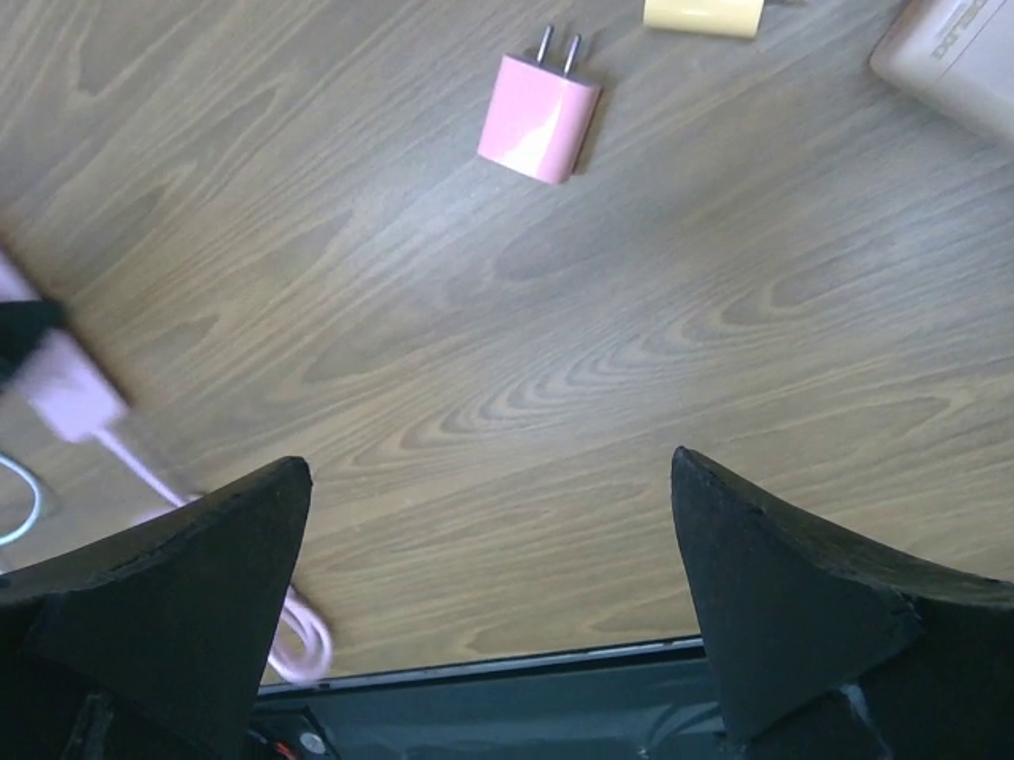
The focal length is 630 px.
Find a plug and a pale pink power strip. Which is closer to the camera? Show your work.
Plug: pixel (541, 106), depth ≈ 25.5 cm
Pale pink power strip: pixel (57, 380), depth ≈ 46.7 cm
Compare the depths: 25.5 < 46.7
Closer: plug
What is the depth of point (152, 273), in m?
0.410
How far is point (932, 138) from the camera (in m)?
0.238
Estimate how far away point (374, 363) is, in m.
0.381
